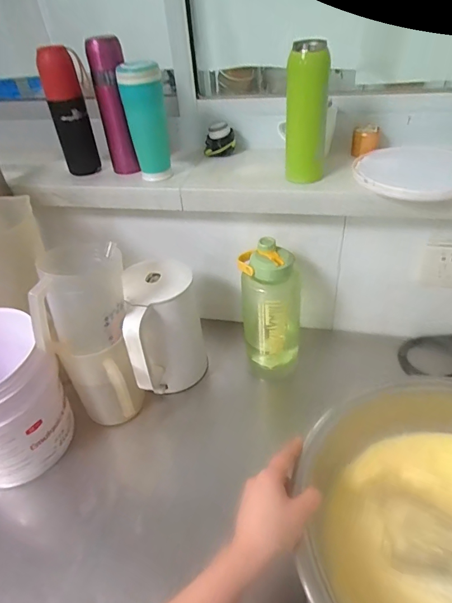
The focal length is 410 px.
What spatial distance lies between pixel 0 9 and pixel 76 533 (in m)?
1.029

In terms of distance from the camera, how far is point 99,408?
765mm

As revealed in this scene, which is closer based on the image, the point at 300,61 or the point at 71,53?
the point at 300,61

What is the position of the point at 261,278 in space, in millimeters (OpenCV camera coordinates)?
(63, -41, 732)

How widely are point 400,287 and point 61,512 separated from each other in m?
0.729

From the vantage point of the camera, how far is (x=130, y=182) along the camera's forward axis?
0.839m

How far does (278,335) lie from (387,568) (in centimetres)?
39.8

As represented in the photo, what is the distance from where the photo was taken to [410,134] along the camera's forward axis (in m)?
0.789

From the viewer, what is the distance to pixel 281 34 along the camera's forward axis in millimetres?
826

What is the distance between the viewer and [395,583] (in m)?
0.489

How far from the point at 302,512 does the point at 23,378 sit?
428 millimetres

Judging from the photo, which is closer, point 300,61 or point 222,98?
point 300,61

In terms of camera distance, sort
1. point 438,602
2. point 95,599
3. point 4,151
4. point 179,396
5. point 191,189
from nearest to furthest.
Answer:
point 438,602 → point 95,599 → point 191,189 → point 179,396 → point 4,151

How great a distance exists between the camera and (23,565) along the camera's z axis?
59.0cm

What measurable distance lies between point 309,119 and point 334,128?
14.6 cm

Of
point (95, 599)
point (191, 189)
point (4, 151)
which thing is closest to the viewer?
point (95, 599)

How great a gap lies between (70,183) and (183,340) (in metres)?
0.394

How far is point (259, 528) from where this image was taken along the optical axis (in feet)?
1.362

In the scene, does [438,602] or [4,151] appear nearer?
[438,602]

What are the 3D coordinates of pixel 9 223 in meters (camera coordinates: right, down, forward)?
(-0.379, -0.137, 0.718)

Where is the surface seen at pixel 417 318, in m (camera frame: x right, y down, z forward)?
(0.390, 0.034, 0.837)

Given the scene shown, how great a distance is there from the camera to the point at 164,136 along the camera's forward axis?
0.775m

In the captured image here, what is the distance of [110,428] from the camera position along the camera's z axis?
30.48 inches
